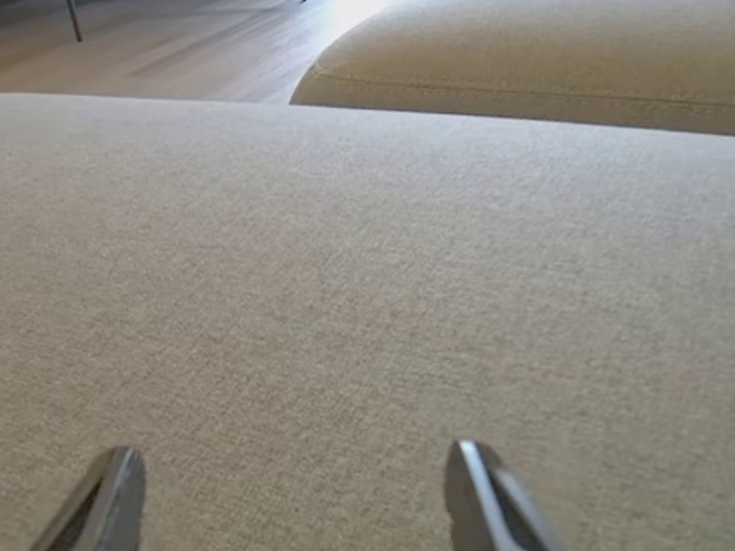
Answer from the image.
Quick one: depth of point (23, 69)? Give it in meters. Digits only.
2.064
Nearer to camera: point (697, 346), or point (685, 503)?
point (685, 503)
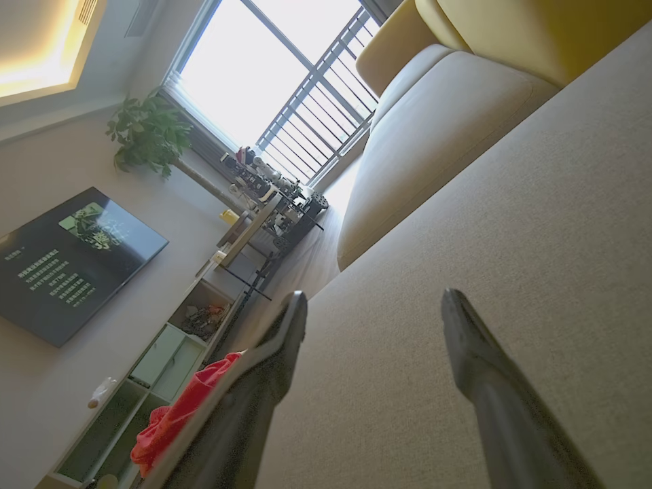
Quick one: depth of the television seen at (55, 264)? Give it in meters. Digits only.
2.504
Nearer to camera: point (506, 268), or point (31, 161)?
point (506, 268)
